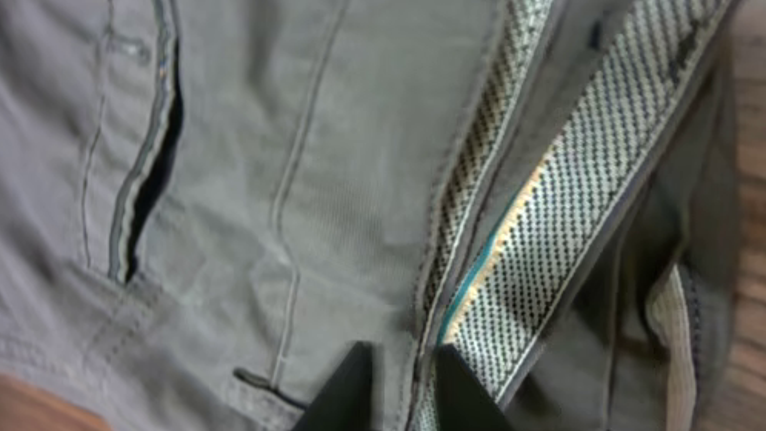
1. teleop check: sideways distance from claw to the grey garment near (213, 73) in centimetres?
left by 6.3cm
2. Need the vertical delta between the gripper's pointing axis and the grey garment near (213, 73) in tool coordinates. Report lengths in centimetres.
up by 3.6cm
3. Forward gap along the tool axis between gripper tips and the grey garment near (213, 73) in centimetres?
~9.4cm
